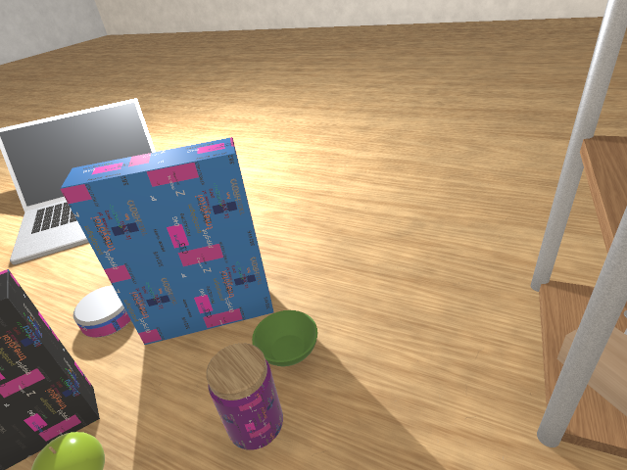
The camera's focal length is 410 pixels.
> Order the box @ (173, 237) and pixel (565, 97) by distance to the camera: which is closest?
box @ (173, 237)
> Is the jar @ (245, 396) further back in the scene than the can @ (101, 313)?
No.
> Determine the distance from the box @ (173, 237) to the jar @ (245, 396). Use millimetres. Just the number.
218
